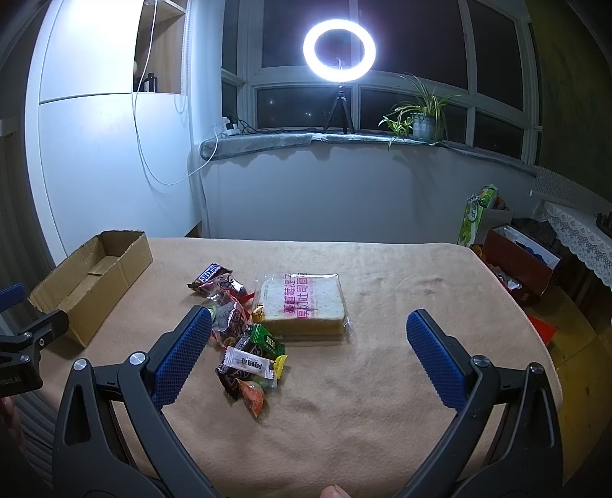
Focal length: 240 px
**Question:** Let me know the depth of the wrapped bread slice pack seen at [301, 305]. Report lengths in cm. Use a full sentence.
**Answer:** The wrapped bread slice pack seen at [301, 305] is at a depth of 27.1 centimetres.

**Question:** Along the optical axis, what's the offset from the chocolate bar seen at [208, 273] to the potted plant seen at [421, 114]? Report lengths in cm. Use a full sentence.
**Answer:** Relative to the camera, the potted plant seen at [421, 114] is deeper than the chocolate bar seen at [208, 273] by 32.7 centimetres.

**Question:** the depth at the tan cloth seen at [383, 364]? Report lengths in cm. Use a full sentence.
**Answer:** Judging by eye, the tan cloth seen at [383, 364] is 22.5 centimetres from the camera.

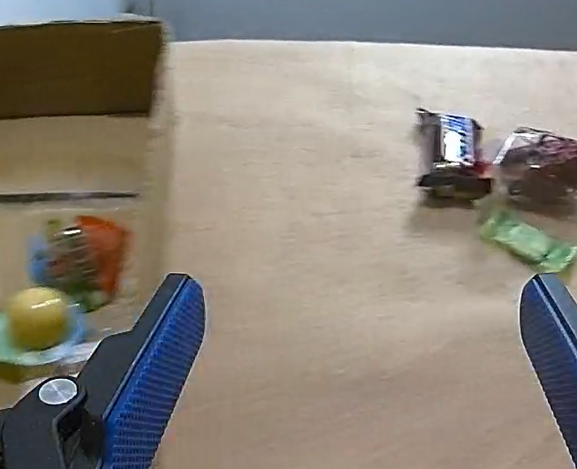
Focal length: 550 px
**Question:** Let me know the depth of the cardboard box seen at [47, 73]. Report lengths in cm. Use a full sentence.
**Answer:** The cardboard box seen at [47, 73] is at a depth of 30.1 centimetres.

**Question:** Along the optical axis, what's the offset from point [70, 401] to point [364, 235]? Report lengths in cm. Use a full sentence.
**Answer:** Relative to the camera, point [364, 235] is deeper than point [70, 401] by 18.1 centimetres.

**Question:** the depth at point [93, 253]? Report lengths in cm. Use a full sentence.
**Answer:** Judging by eye, point [93, 253] is 22.4 centimetres from the camera.

